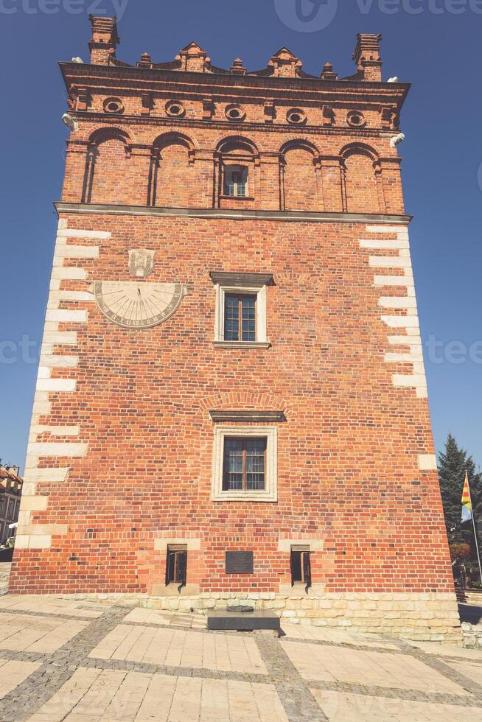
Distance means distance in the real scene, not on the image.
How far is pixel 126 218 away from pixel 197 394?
4864mm

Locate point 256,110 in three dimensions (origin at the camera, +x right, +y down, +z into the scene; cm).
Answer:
(44, -690, 1364)

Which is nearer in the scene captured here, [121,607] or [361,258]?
[121,607]

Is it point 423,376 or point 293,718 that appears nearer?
point 293,718

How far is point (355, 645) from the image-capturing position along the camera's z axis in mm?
8562

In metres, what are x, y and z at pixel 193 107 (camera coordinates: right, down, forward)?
(-1.30, -6.95, 13.54)

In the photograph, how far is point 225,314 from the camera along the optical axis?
11.7 metres

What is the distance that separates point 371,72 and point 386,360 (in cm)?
880

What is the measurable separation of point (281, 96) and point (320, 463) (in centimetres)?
1004

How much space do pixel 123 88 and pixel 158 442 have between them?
381 inches

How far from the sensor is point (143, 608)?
30.5 ft

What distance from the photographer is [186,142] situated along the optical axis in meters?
13.4

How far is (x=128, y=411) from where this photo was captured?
1059cm

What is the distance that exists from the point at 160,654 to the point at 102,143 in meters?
12.0

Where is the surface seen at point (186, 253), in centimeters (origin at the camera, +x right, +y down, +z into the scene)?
(-133, -262, 1198)

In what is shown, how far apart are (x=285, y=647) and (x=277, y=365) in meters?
5.56

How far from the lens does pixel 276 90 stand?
44.7 feet

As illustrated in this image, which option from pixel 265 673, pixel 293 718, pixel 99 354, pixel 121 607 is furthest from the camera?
pixel 99 354

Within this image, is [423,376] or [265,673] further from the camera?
[423,376]

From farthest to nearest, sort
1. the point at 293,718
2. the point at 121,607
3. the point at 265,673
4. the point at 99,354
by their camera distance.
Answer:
the point at 99,354 → the point at 121,607 → the point at 265,673 → the point at 293,718

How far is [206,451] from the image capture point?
411 inches

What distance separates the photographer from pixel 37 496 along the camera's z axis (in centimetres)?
991

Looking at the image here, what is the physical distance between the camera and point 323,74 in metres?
14.1
